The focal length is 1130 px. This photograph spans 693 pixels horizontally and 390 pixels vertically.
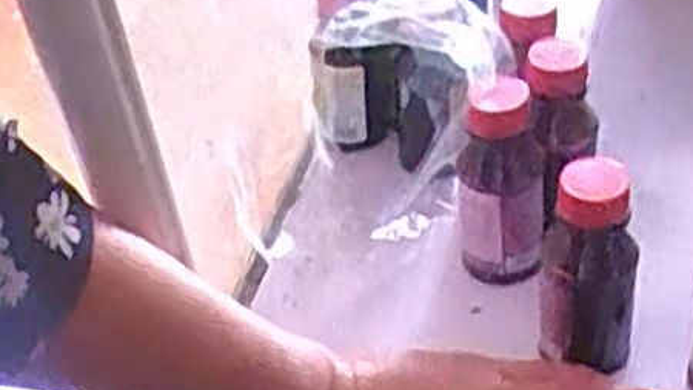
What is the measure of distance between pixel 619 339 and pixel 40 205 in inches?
10.33

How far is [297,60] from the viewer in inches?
25.08

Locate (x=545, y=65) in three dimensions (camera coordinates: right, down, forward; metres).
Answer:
(0.096, -0.062, 0.543)

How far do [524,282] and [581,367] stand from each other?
0.06 meters

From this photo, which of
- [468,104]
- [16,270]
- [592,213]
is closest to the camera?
[16,270]

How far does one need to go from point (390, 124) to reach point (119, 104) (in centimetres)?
25.2

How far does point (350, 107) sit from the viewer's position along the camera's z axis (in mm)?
655

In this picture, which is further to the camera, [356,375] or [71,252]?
[356,375]

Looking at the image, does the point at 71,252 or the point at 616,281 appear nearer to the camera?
the point at 71,252

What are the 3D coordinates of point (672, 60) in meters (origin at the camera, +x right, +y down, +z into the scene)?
(0.299, -0.123, 1.035)

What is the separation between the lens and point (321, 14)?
61.8 centimetres

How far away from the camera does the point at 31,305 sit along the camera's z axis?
37.7 centimetres

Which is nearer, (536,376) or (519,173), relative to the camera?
(536,376)

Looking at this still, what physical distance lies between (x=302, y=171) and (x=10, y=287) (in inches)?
10.71

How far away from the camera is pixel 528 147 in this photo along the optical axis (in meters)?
0.54

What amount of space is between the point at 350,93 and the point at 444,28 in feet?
0.36

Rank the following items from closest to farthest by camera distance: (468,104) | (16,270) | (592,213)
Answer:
(16,270) < (592,213) < (468,104)

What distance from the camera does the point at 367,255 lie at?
1.881ft

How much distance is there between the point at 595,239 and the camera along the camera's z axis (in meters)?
0.47

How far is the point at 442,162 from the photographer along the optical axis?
60.1 centimetres

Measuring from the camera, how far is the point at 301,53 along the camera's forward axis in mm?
638

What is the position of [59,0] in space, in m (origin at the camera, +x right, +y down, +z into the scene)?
(-0.097, -0.065, 0.387)

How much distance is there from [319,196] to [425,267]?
8.4 centimetres
